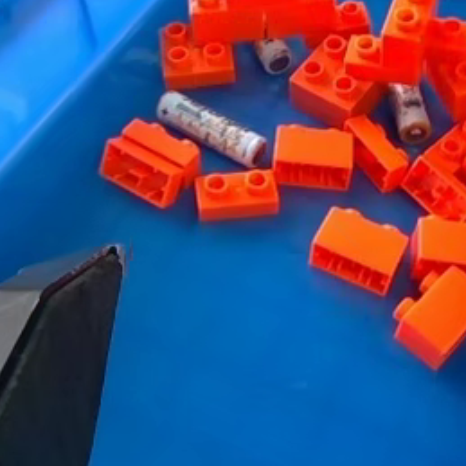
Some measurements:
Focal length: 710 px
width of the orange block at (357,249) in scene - 0.03 m.
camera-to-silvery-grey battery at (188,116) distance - 0.27 m.
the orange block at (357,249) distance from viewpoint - 0.24 m.
